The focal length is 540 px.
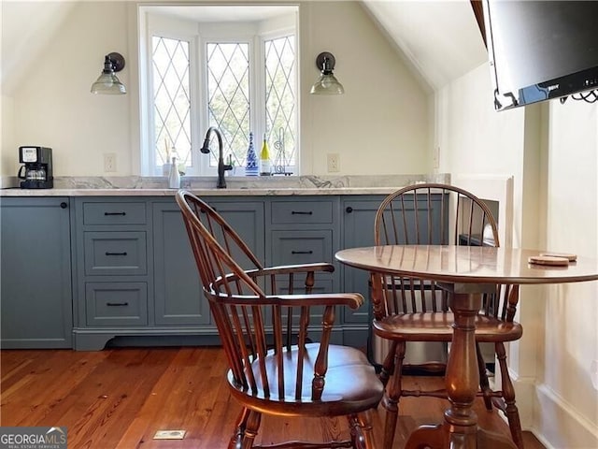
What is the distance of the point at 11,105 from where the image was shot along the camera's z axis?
11.2ft

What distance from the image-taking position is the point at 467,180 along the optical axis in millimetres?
2732

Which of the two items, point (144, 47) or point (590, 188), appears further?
point (144, 47)

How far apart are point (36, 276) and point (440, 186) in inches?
89.9

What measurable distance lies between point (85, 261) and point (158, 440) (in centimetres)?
139

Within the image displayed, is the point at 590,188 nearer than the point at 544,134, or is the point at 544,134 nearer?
the point at 590,188

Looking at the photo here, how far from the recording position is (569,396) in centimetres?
187

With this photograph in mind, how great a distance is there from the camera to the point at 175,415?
2225 mm

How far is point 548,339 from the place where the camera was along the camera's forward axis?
6.70ft

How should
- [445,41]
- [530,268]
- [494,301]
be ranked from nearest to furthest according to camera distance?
1. [530,268]
2. [494,301]
3. [445,41]

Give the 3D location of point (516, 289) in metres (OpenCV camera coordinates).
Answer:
(0.74, 0.22, 1.85)

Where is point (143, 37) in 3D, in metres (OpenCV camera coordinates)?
(-1.01, -1.21, 3.51)

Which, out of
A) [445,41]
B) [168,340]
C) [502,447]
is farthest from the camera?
[168,340]

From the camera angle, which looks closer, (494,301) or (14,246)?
(494,301)

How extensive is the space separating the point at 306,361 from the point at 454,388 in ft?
1.39

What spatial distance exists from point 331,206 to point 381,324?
125 cm

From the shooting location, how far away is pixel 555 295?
1989mm

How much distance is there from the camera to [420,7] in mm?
2643

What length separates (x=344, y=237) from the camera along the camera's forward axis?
3.06 metres

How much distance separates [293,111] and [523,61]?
2161mm

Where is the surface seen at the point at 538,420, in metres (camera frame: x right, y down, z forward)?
(0.91, 0.75, 2.06)

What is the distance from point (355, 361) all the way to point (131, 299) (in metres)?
1.88

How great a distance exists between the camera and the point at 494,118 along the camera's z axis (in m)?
2.38
